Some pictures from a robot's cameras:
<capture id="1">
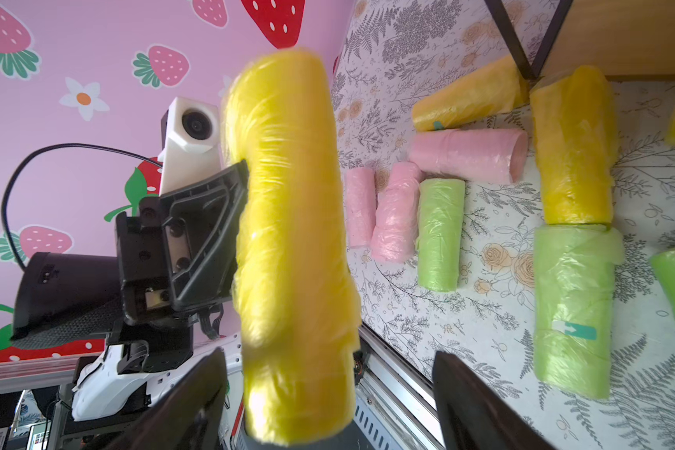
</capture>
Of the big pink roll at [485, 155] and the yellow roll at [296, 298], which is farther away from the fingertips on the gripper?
the big pink roll
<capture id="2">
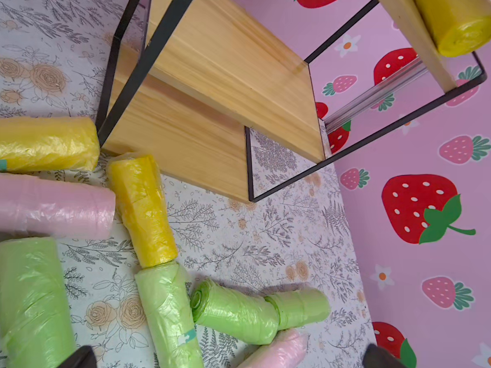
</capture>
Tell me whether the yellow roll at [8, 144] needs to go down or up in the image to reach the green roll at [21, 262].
down
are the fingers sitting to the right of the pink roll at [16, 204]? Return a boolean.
true
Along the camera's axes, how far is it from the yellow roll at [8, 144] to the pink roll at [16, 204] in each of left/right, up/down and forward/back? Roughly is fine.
2cm right, 6cm down, 1cm back
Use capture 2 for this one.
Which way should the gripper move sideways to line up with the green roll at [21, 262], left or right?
left
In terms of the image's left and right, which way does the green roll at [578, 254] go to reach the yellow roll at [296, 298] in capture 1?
left
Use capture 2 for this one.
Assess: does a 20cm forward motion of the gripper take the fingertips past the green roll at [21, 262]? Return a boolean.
true
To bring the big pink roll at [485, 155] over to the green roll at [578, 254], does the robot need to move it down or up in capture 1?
down
